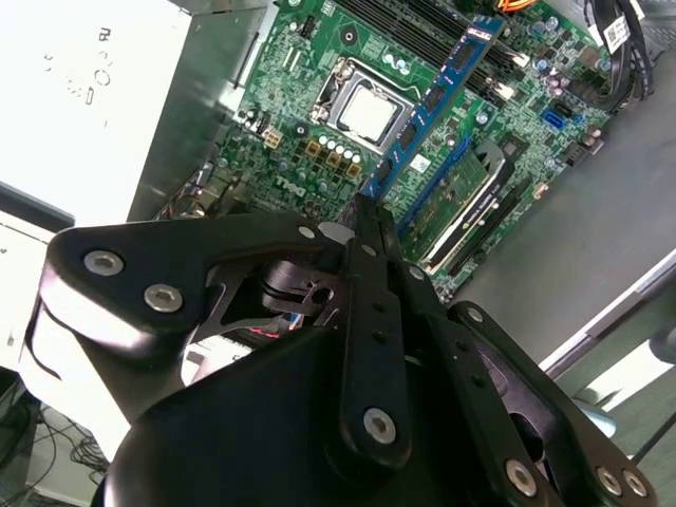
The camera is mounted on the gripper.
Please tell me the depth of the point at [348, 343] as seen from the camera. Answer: 0.079 m.
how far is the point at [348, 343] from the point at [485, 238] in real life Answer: 0.302 m.
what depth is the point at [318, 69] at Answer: 0.298 m.
